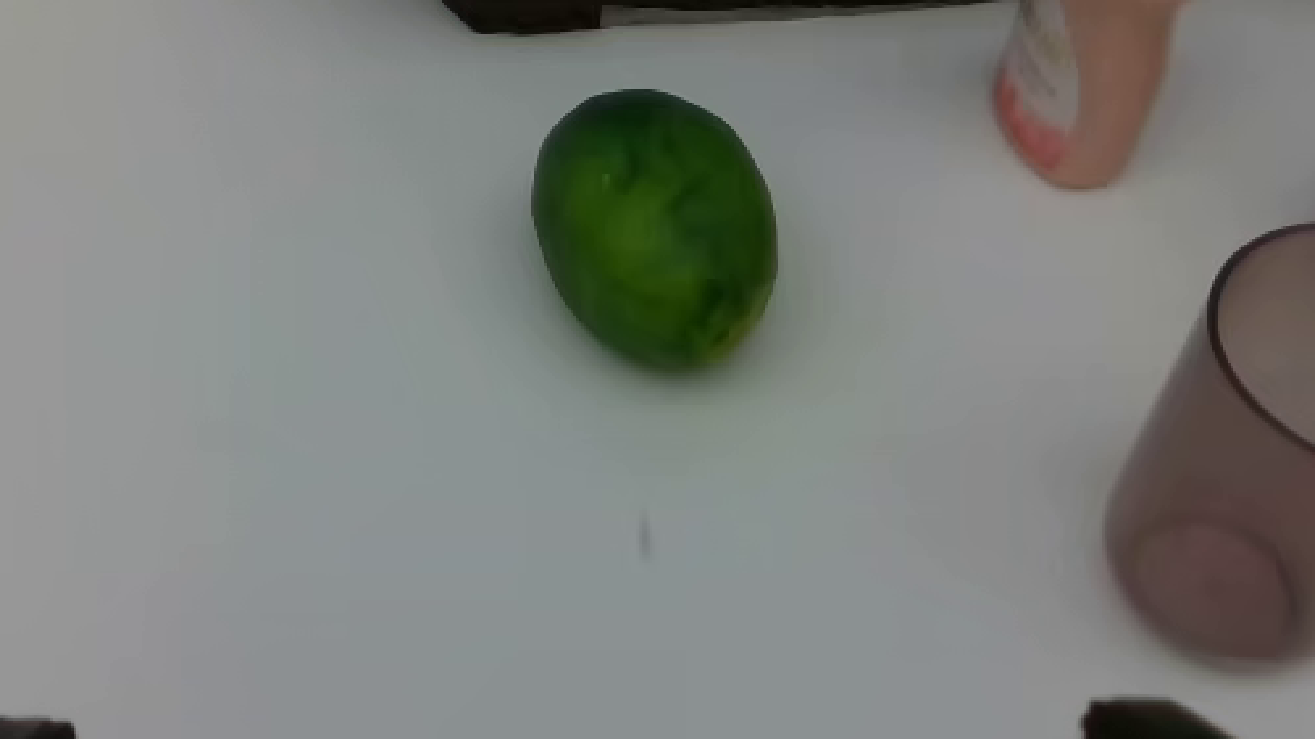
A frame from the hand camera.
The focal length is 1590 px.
Q1. What would you say the width of the green fruit located at 658,227 is in centimeters? No need to be exact.
A1. 6cm

Q2. Not the pixel distance, the real one: how far is the cup located at 1250,453 from the pink bottle located at 1098,9 in centimeters? No need to be exact.
A2. 16cm

Q3. What depth would a depth sensor at the camera report for the green fruit located at 658,227 in centimeters? No need to be exact.
A3. 42cm

